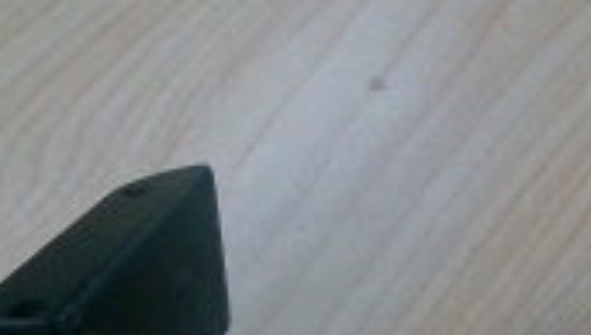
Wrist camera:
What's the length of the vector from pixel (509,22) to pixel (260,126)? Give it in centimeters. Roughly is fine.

7 cm

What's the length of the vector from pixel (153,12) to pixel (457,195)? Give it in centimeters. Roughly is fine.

9 cm

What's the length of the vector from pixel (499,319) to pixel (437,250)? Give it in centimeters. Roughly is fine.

2 cm

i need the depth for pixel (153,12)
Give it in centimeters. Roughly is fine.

20 cm

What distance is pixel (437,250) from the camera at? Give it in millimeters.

162 mm

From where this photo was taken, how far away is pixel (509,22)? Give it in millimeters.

190 mm

